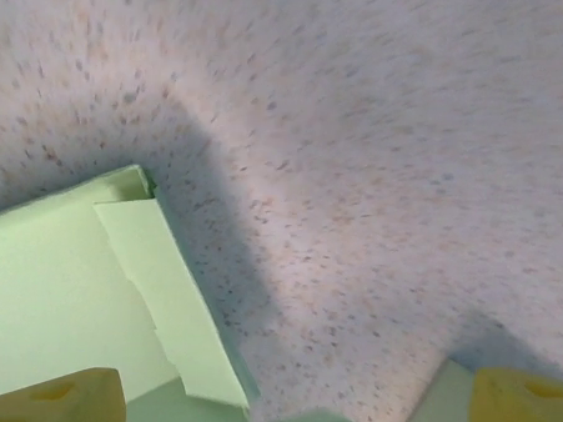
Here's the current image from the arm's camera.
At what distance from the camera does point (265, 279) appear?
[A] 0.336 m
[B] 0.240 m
[B]
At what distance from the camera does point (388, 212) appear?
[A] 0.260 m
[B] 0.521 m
[A]
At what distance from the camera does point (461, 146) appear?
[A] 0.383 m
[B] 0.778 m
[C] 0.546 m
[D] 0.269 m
[D]
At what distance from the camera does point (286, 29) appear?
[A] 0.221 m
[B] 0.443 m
[A]
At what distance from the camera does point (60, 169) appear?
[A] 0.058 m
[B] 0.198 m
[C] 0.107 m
[B]
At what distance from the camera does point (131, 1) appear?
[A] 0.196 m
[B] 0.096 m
[A]
